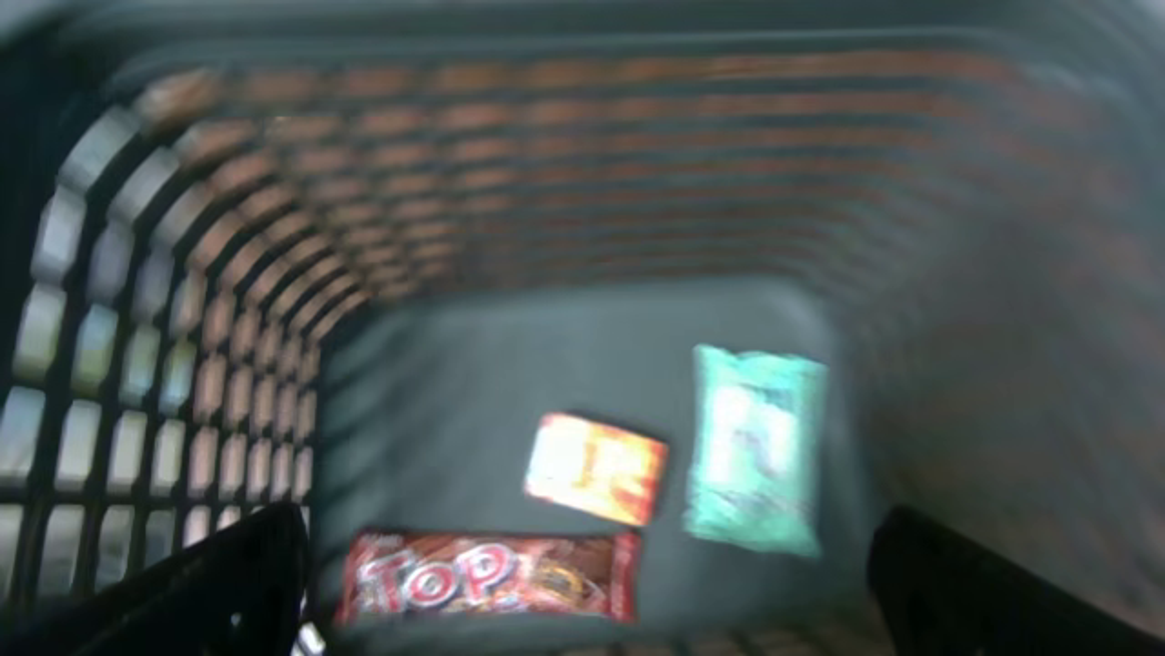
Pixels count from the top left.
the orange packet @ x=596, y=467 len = 3 inches
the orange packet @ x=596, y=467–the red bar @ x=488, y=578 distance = 4 inches
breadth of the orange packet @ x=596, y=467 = 2 inches
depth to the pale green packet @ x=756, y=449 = 15 inches
